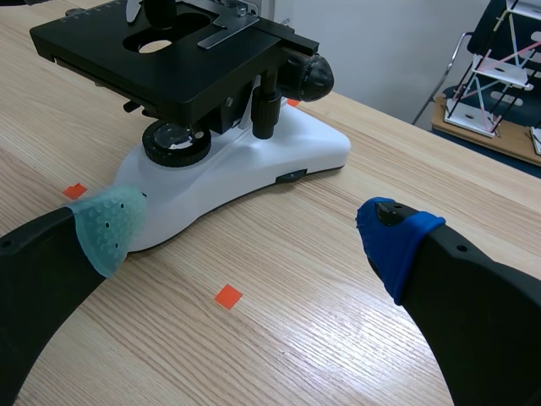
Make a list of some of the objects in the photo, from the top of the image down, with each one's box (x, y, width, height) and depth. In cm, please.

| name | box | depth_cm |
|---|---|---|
| black chair | [413, 0, 128, 127] | 114.0 |
| black and white microscope | [30, 0, 320, 251] | 20.9 |
| white shelf model | [473, 54, 55, 34] | 101.4 |
| white shelf model | [444, 99, 51, 39] | 111.6 |
| orange tape square | [63, 183, 24, 17] | 36.7 |
| orange tape square | [216, 284, 27, 26] | 31.2 |

